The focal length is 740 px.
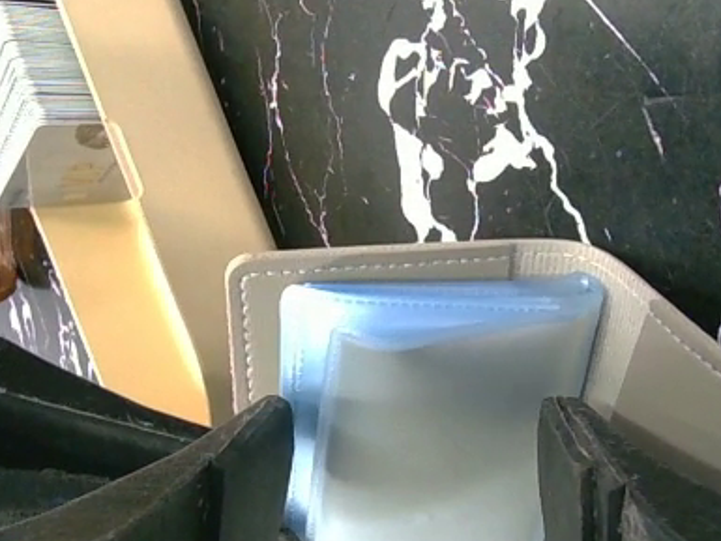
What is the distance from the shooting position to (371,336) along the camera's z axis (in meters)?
0.138

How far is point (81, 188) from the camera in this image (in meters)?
0.294

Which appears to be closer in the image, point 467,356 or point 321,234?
point 467,356

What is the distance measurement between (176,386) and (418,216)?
0.157 metres

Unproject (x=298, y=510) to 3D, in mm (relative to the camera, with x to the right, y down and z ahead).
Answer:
(-13, 52, 158)

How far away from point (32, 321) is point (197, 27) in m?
0.350

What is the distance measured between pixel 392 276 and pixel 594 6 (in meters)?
0.066

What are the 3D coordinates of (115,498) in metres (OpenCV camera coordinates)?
(-0.029, 0.028, 0.091)

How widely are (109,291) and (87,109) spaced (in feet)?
0.317

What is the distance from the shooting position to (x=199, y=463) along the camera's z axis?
0.338 feet

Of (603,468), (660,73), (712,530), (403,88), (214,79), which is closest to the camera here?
(712,530)

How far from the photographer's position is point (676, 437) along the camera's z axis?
123 mm

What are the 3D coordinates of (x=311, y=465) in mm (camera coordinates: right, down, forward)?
(-10, 40, 152)

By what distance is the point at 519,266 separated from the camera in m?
0.149

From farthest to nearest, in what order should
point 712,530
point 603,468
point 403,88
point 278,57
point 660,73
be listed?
point 278,57 → point 403,88 → point 660,73 → point 603,468 → point 712,530

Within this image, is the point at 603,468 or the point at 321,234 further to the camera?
the point at 321,234

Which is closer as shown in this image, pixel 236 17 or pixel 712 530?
pixel 712 530

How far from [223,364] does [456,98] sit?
0.104 meters

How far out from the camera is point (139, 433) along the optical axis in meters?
0.168

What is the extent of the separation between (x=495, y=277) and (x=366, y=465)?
0.153ft

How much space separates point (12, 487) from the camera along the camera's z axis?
147mm

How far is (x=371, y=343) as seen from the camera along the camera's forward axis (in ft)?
0.454

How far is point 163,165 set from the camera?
0.760 feet
